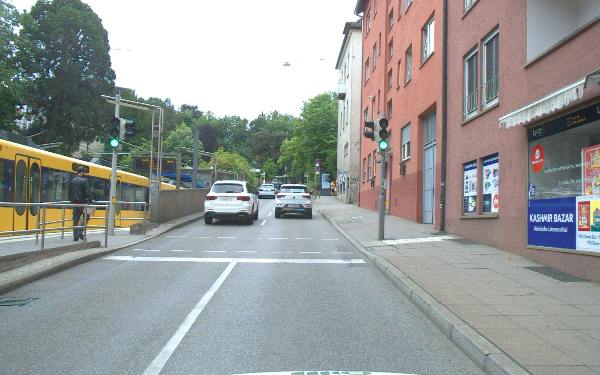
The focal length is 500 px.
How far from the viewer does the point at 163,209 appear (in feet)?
56.4

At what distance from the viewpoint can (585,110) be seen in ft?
25.8

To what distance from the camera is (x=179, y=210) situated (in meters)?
19.5

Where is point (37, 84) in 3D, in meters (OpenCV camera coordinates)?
(-26.50, -9.48, 50.06)

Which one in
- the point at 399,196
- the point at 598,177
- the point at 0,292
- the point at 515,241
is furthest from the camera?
the point at 399,196

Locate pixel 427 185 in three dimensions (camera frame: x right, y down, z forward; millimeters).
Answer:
(4292, 37, 17617)

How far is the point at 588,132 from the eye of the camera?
9.53 meters

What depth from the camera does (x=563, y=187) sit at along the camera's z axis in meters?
9.51

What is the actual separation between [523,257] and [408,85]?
11392mm

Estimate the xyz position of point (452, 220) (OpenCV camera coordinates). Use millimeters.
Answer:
(4114, 962, 14046)

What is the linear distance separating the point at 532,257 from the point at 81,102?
53.5 meters

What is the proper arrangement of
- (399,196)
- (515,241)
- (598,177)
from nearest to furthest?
(598,177) → (515,241) → (399,196)

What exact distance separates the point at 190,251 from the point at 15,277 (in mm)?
4468

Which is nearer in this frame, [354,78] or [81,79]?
[354,78]

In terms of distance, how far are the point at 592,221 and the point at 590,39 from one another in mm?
2680

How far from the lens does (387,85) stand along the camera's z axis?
977 inches

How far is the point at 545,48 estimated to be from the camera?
9792 mm

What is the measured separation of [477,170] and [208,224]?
10136 mm

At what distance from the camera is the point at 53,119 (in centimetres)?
5299

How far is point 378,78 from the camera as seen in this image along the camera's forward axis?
88.7 ft

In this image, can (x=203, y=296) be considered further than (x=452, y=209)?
No

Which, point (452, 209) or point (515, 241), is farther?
point (452, 209)

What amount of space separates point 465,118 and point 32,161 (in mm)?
12278
